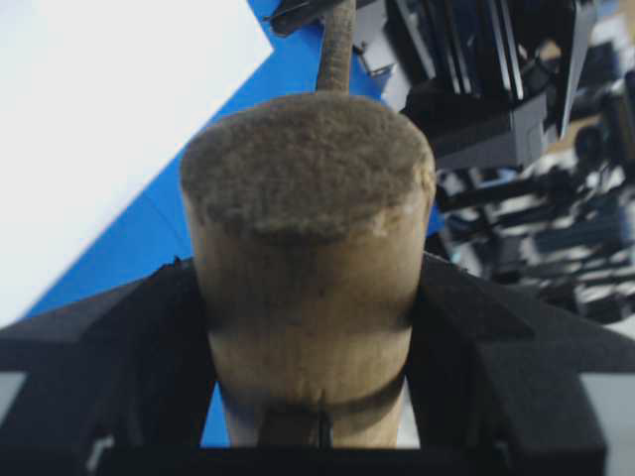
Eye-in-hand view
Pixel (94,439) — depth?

Around 8.7 centimeters.

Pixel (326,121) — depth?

Around 10.0 centimeters.

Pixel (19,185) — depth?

Around 32.6 centimeters.

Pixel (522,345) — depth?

Around 9.2 centimeters.

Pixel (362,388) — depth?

Around 10.7 centimeters.

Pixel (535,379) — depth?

Around 8.7 centimeters.

